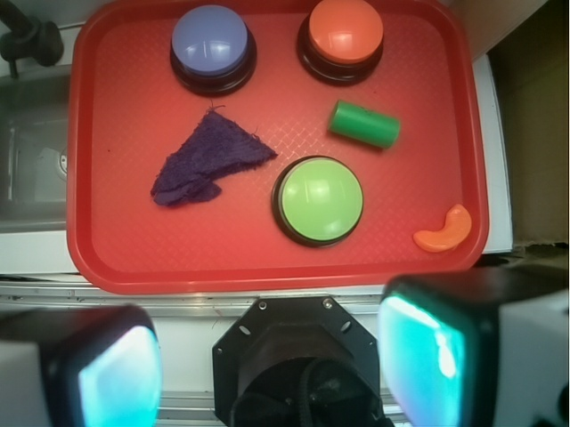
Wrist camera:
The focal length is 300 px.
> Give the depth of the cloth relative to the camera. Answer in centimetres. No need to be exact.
about 28 centimeters
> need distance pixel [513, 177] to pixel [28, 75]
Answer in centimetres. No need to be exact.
about 54 centimeters
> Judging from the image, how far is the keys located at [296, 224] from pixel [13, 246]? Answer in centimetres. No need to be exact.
I can't find the keys in this picture.
